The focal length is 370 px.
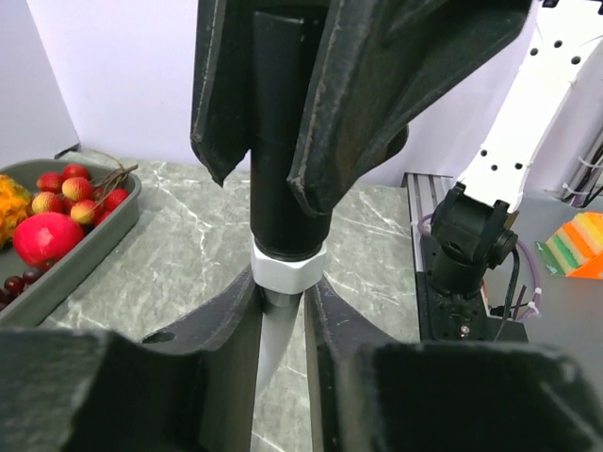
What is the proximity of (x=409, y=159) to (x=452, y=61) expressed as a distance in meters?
0.659

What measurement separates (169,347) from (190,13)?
686 millimetres

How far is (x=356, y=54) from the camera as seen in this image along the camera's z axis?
0.064 meters

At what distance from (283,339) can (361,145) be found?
83mm

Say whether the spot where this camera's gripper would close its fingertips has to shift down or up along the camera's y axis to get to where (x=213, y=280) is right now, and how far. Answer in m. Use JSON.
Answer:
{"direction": "down", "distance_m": 0.053}

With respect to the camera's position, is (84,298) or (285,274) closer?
(285,274)

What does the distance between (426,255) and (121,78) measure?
0.648 m

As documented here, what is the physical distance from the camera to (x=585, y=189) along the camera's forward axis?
645 mm

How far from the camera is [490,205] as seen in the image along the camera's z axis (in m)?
0.385

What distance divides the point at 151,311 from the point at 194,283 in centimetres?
6.5

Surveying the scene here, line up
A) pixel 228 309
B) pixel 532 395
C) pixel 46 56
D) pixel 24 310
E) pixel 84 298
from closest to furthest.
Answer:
pixel 532 395 < pixel 228 309 < pixel 24 310 < pixel 84 298 < pixel 46 56

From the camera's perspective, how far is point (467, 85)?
61.3 centimetres

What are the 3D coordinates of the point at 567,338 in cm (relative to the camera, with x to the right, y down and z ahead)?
(32.1, 13.2, 43.7)

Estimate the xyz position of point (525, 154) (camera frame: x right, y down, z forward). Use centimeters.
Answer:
(22.2, -7.3, 36.1)

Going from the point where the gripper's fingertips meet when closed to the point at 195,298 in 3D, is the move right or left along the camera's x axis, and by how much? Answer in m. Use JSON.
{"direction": "left", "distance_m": 0.130}

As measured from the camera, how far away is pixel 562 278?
0.514 metres

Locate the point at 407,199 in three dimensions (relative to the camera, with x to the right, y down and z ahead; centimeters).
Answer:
(19.4, -5.3, 66.8)

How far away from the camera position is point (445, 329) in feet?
1.435

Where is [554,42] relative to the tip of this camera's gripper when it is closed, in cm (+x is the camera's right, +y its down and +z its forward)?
(23.8, -18.7, 18.4)

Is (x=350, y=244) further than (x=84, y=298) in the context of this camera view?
Yes

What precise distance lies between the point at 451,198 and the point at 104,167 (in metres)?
0.538

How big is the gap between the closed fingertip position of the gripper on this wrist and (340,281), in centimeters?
36.8

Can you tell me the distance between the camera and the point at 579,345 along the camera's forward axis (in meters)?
0.430

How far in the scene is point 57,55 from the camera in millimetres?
702

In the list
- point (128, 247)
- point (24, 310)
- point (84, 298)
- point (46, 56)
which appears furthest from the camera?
point (46, 56)

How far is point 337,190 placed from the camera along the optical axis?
80 mm

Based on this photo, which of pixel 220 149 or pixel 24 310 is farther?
pixel 24 310
